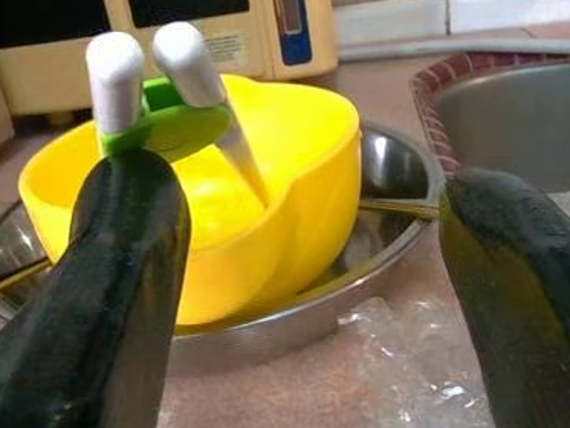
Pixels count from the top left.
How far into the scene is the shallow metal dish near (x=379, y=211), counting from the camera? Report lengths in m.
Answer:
0.201 metres
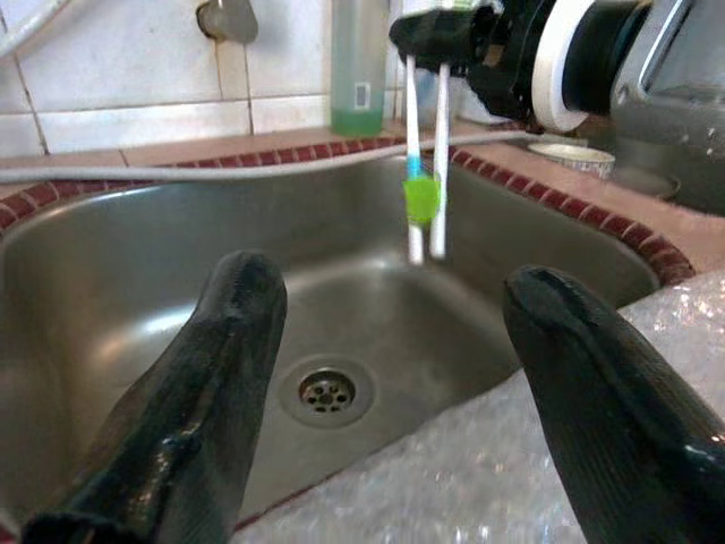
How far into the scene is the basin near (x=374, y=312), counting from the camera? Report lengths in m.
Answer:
0.498 metres
